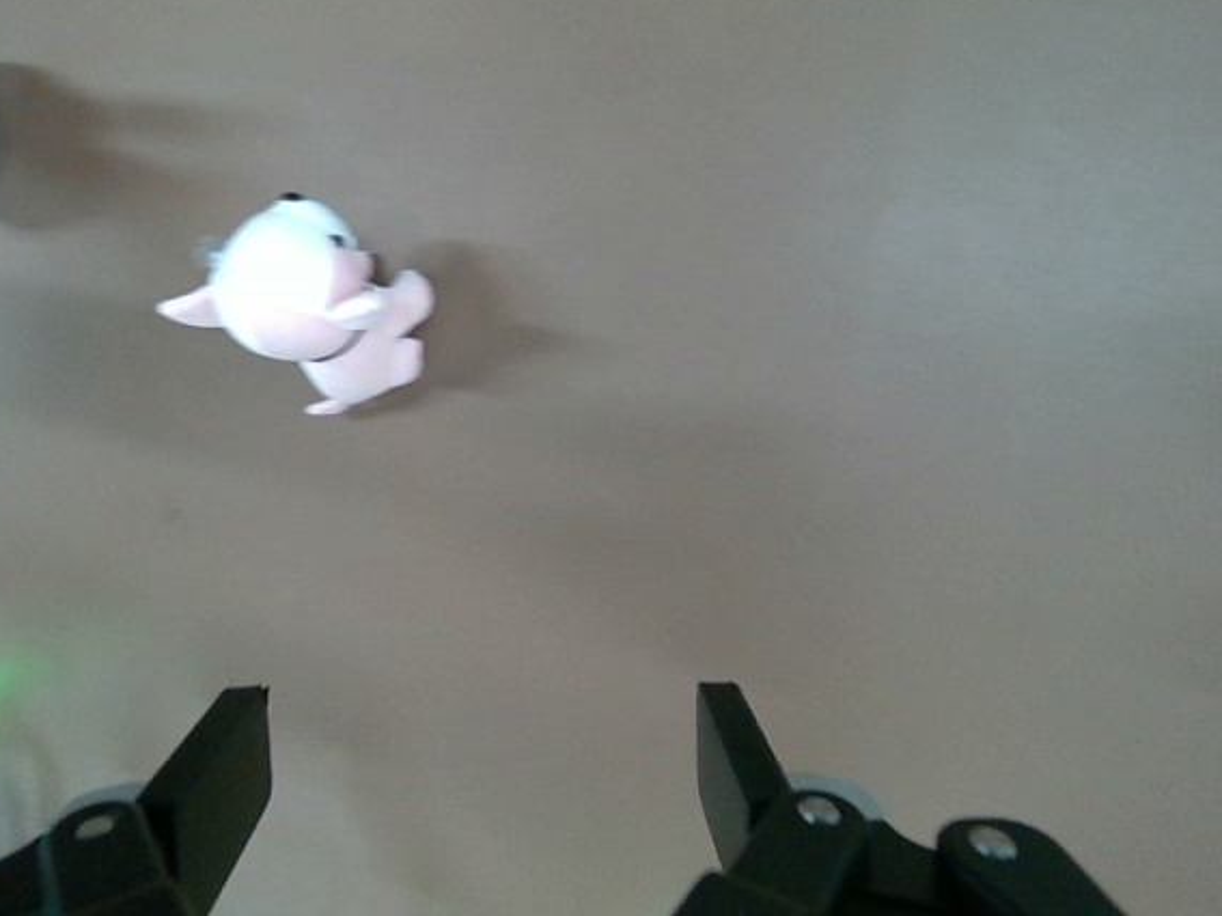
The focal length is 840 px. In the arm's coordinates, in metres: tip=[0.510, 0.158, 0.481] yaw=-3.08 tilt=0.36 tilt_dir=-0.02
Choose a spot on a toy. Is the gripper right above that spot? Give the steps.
Toy: at (289, 292)
Going straight down, the gripper lands at: (745, 426)
Error right in the image ≈ -0.279 m
Error up in the image ≈ 0.099 m
Image right, in the arm's axes = (cos(yaw), sin(yaw)) = (cos(-3.08), sin(-3.08)) = (-0.998, -0.062)
Image up, in the arm's axes = (-sin(yaw), cos(yaw)) = (0.062, -0.998)
Move = error right · image right + error up · image up = -0.279 · (-0.998, -0.062) + 0.099 · (0.062, -0.998) = (0.285, -0.082) m
New position = tip + move = (0.510, 0.158) + (0.285, -0.082) = (0.795, 0.076) m
Distance to move = √(0.285² + (-0.082)²) = 0.297 m
Lined up (within 0.02 m)? 0.297 ≥ 0.02, so no
